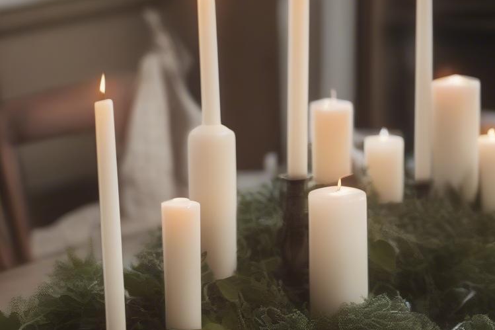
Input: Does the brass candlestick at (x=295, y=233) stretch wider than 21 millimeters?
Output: Yep.
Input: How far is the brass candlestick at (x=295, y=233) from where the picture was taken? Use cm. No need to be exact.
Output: About 174 centimeters.
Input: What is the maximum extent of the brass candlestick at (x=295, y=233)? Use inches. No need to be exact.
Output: I'd say 5 inches.
